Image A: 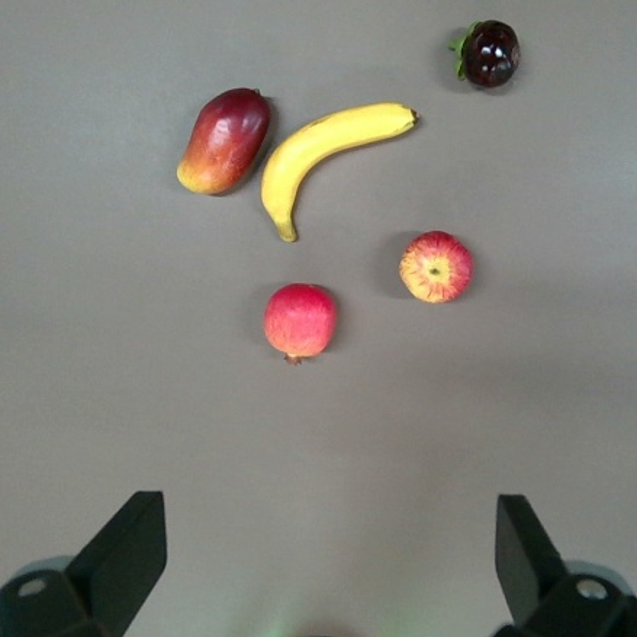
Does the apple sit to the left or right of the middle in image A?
right
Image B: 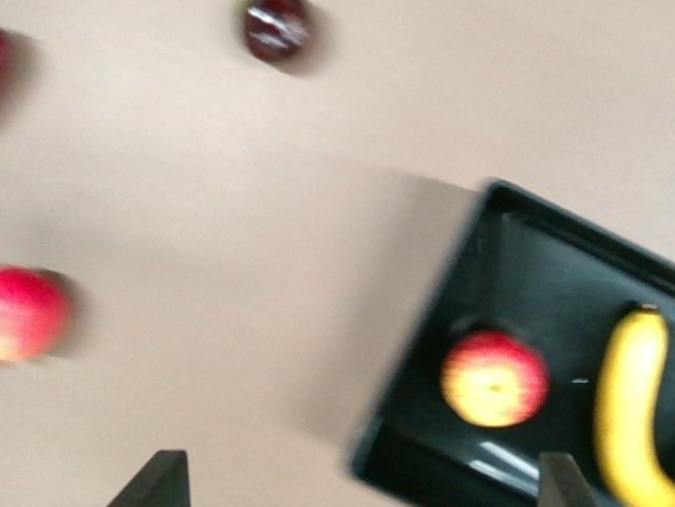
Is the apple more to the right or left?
right
